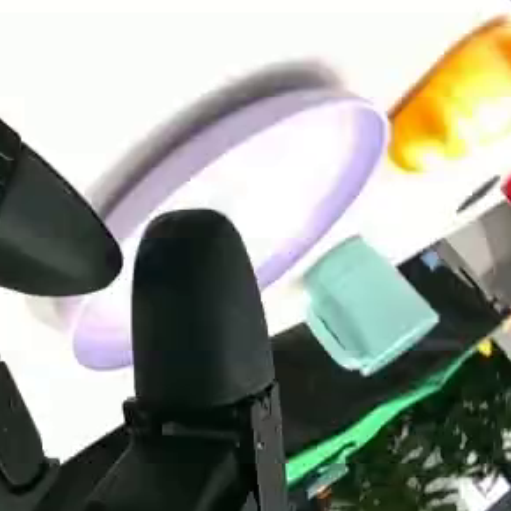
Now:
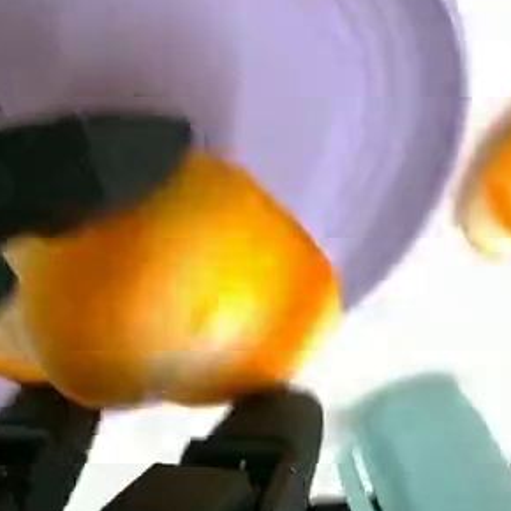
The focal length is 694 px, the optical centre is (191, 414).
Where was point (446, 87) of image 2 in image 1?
[375, 130]
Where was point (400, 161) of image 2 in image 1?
[345, 159]
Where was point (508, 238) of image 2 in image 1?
[403, 173]
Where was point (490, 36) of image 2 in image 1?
[385, 80]
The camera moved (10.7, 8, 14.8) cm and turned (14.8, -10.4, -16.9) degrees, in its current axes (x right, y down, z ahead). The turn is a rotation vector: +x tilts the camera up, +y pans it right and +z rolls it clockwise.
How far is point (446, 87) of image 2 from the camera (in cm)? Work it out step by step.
In image 1: (375, 130)
Lens distortion: too large to triangulate
Depth ≈ 19.2 cm
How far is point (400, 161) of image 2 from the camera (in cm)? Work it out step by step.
In image 1: (345, 159)
Lens distortion: small
Corrected for the turn = (345, 159) rotated by (-14.8, 10.4, 16.9) degrees = (515, 411)
Shift in y = 411 − 161 = 250 px
Pixels from centre = 411 − 414 = -3 px
Depth = (focal length × move down − pixels from centre × move ahead) ÷ shift = (694 × 8 − (-3) × 14.8) ÷ 250 = (5552 − (-44.4)) ÷ 250 = 5596.4 ÷ 250 = 22.4 cm
